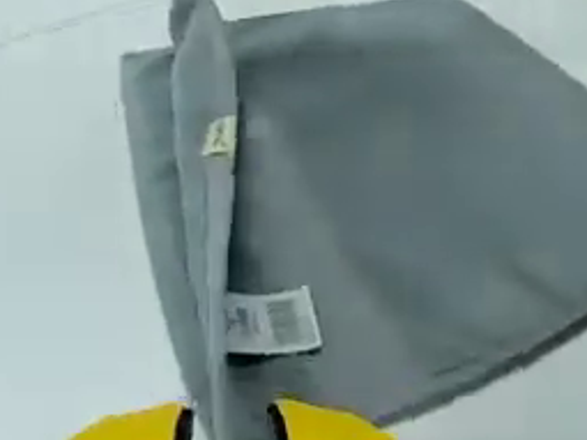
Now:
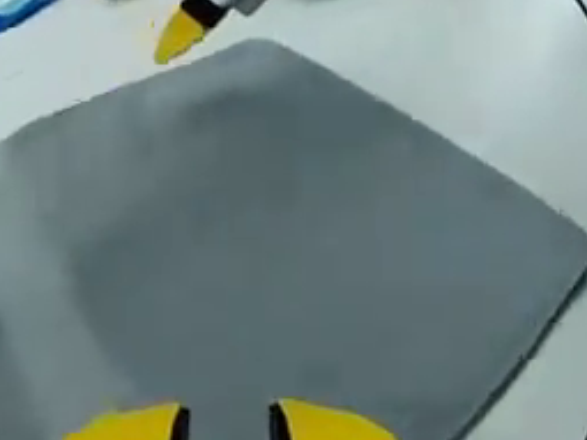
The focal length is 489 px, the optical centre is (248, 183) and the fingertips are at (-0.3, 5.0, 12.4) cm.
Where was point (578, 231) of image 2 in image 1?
out of view
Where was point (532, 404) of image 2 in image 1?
out of view
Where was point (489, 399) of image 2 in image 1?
[578, 322]
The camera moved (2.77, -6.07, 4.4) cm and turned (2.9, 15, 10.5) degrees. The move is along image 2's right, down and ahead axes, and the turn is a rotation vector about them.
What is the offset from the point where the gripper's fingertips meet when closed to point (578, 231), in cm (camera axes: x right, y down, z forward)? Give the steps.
Same point in image 1: out of view, so can't triangulate
Estimated depth ≈ 26.4 cm
Right of the camera ≈ 21.5 cm
Down from the camera ≈ 3.1 cm
From the fingertips = (right, down, depth) - fingertips = (21.5, 3.1, 26.4) - (-0.3, 5.0, 12.4) = (21.8, -1.9, 14.0) cm
Between the fingers? no
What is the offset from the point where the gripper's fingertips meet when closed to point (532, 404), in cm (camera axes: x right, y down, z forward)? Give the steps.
Same point in image 1: out of view, so can't triangulate
Estimated depth ≈ 18.8 cm
Right of the camera ≈ 13.7 cm
Down from the camera ≈ 10.6 cm
From the fingertips = (right, down, depth) - fingertips = (13.7, 10.6, 18.8) - (-0.3, 5.0, 12.4) = (14.0, 5.6, 6.4) cm
Between the fingers? no
